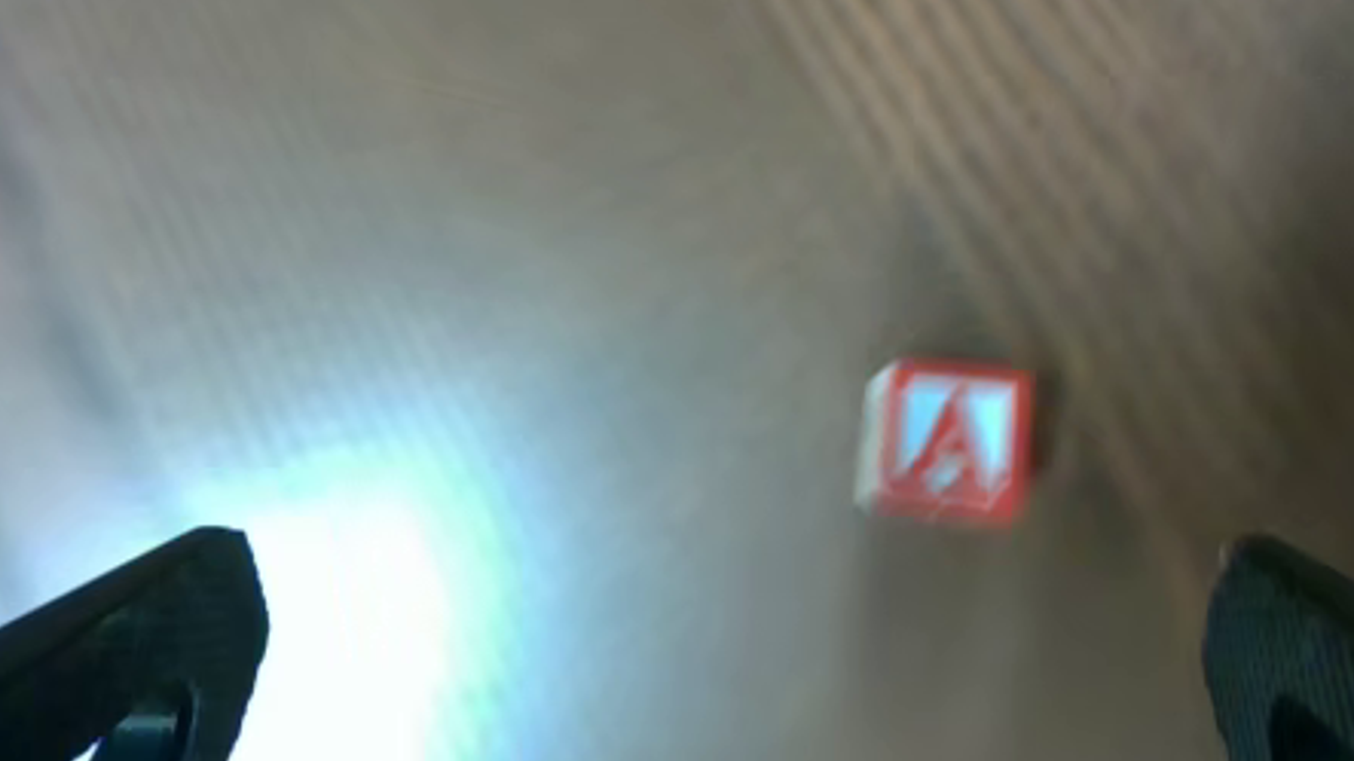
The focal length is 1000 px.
**Question:** For a 5 centimetres opening, is the block narrow enough? True or false?
**Answer:** true

